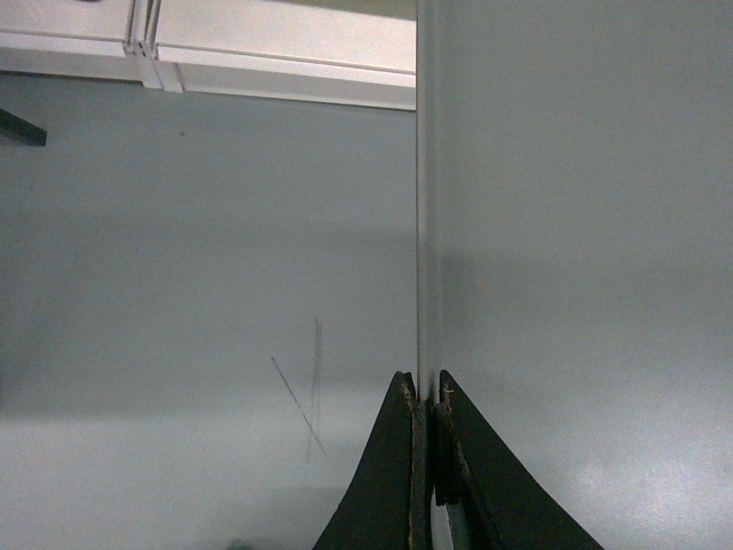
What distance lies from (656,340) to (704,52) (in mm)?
96

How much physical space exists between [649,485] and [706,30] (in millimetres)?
140

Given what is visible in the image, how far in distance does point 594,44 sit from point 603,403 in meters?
0.107

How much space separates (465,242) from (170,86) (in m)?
1.089

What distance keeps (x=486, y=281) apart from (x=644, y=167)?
0.062 meters

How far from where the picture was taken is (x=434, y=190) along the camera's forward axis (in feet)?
0.396

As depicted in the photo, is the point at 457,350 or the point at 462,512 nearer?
the point at 462,512

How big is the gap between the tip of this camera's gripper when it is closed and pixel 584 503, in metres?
0.048

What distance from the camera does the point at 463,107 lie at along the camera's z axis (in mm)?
128

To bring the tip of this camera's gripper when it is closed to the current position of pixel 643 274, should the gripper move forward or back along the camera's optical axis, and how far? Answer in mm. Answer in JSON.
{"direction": "forward", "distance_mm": 24}

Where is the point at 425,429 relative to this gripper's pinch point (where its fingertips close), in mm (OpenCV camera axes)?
(0, 6, -11)

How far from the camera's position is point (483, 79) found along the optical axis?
131 mm

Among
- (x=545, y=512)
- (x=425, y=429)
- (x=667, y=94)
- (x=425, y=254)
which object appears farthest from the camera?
(x=667, y=94)

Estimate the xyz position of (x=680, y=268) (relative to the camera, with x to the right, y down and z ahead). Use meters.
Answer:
(0.083, -0.004, 0.125)

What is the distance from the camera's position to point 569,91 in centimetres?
13.5

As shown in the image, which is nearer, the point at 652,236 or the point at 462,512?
the point at 462,512

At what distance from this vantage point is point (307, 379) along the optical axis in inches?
36.12

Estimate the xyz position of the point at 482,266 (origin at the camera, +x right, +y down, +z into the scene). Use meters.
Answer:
(0.027, -0.004, 0.118)

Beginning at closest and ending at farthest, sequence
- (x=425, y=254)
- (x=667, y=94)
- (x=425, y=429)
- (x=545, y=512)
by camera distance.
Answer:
(x=545, y=512), (x=425, y=429), (x=425, y=254), (x=667, y=94)

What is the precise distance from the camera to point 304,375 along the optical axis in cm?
91.8

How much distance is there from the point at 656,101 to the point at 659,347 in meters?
0.075

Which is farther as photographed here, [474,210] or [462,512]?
[474,210]

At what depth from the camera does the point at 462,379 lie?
10.7 centimetres

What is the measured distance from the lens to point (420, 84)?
12.6 centimetres

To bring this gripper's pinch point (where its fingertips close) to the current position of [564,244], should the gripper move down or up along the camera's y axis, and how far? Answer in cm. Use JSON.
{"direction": "up", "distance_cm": 3.3}

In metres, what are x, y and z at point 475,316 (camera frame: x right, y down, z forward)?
(0.025, 0.008, 0.116)

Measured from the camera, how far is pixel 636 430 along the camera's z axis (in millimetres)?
110
